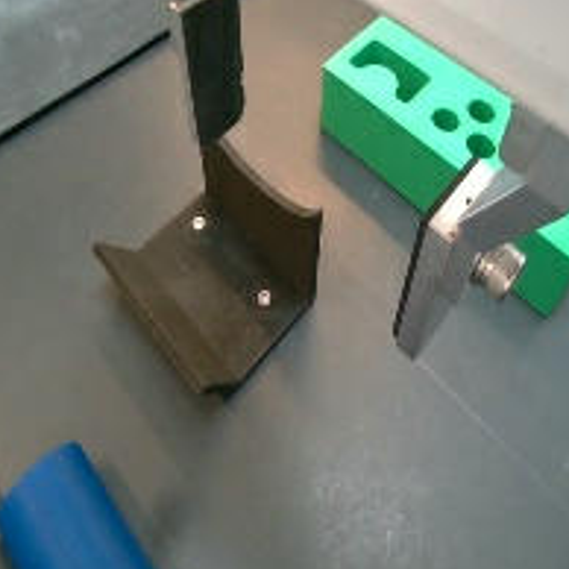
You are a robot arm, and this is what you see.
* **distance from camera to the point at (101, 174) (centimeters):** 40
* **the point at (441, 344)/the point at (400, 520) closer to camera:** point at (400, 520)
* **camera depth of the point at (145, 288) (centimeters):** 32
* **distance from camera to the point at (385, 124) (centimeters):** 37
